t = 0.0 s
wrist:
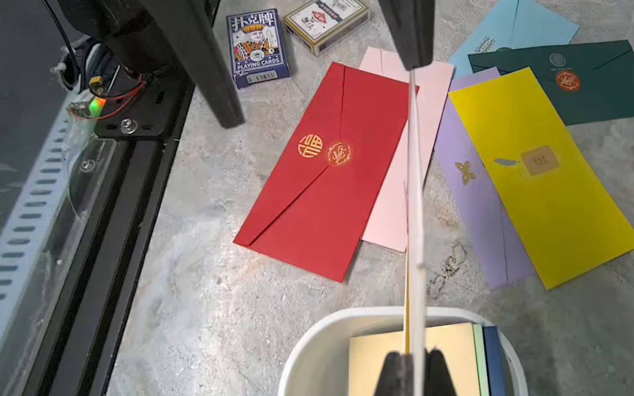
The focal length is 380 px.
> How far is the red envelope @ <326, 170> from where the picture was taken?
Around 39.4 centimetres.
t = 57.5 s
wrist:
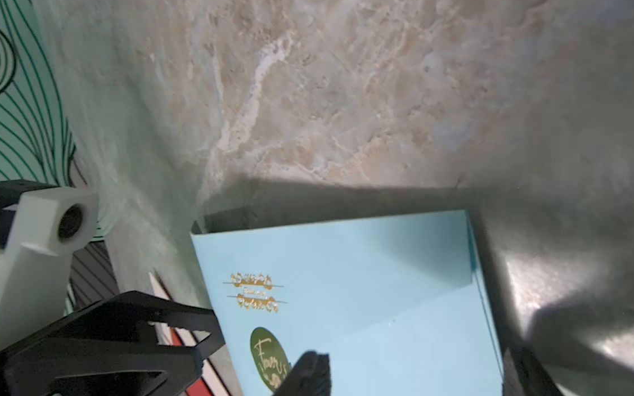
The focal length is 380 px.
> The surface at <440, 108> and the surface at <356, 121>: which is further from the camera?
The surface at <356, 121>.
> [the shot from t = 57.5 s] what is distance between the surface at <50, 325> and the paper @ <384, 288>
Around 24.1 centimetres.
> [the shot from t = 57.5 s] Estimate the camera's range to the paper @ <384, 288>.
Around 12.2 centimetres.
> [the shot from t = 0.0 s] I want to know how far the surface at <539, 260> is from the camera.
Around 32.1 centimetres.
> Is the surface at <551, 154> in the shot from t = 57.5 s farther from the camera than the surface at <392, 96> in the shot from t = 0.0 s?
No.
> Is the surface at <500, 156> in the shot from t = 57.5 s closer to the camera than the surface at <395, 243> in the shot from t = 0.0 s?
Yes.
